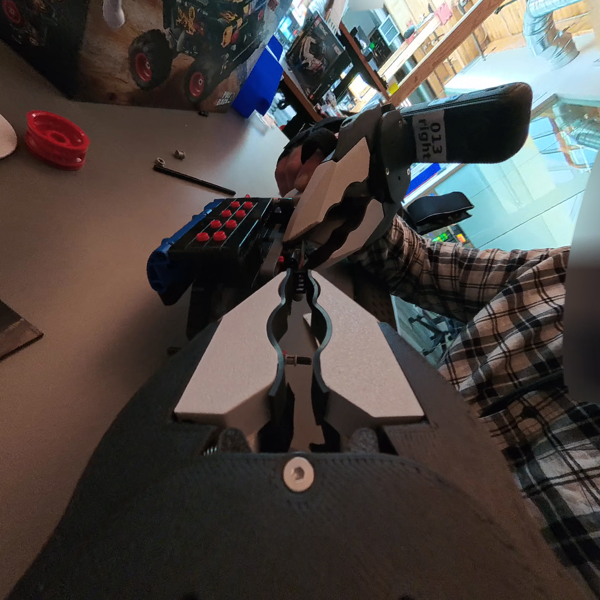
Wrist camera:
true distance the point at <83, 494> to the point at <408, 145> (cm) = 28.4
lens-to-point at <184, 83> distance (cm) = 29.1
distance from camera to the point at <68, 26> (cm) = 18.1
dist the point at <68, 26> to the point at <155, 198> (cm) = 12.1
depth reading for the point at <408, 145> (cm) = 22.4
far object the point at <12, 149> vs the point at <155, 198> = point at <155, 198>
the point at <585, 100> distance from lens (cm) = 253.3
